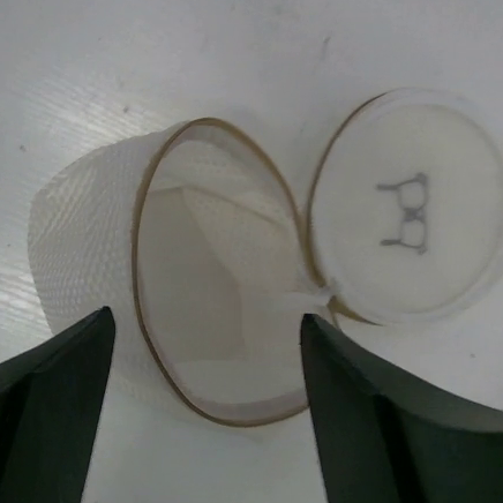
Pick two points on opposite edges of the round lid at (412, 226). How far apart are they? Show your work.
Physical size ~ 16.2 cm
Opposite edges: (412, 89), (412, 321)
Size in the image = 321 - 89 = 232 px
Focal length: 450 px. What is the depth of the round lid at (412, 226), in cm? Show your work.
Depth = focal length * physical size / size in the image = 450 * 16.2 / 232 = 31.4 cm
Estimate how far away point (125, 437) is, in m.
0.31
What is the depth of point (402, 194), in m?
0.31
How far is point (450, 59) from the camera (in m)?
0.30
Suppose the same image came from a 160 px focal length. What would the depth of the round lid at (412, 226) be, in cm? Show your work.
Depth = focal length * physical size / size in the image = 160 * 16.2 / 232 = 11.2 cm
